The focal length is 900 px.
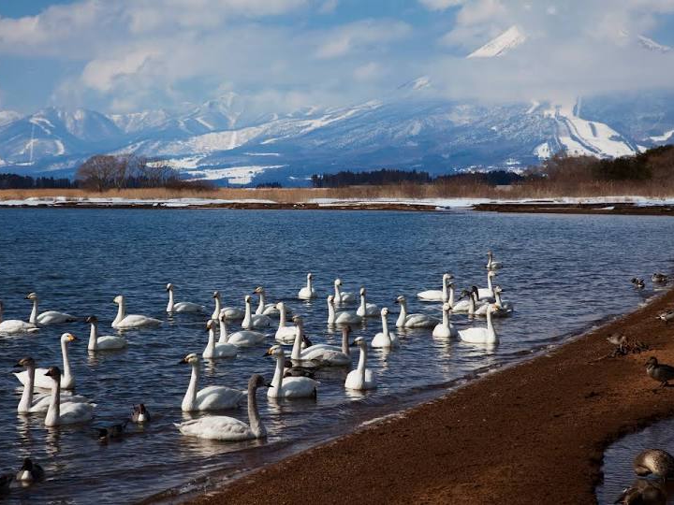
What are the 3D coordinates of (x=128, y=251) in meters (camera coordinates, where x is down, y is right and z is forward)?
(-0.08, -12.14, 52.35)

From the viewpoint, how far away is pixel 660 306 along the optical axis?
25.5m

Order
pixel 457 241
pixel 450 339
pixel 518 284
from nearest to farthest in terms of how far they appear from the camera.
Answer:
pixel 450 339, pixel 518 284, pixel 457 241

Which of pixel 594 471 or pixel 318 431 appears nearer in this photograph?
pixel 594 471

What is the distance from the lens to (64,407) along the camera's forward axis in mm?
14278

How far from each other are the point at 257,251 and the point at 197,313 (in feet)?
81.5

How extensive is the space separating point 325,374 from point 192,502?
7.74m

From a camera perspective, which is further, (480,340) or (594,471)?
(480,340)

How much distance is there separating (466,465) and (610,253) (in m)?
37.1

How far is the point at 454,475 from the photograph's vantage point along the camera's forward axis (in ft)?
35.0

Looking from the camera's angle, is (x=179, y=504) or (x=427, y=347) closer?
(x=179, y=504)

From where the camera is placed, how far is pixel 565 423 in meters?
12.8

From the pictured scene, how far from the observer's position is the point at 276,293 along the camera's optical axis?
32.5 metres

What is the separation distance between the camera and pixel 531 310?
27016mm

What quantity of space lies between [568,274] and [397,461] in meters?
26.4

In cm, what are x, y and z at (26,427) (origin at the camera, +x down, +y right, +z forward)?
(277, -489, 1412)

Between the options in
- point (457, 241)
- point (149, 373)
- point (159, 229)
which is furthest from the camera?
point (159, 229)

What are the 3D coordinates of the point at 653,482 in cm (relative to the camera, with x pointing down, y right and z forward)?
(254, 350, 1001)

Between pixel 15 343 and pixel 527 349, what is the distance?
12.2 m

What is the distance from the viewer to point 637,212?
7967cm

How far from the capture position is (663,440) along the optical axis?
11.8m

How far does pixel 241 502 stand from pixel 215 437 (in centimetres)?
307

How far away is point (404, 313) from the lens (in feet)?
77.4
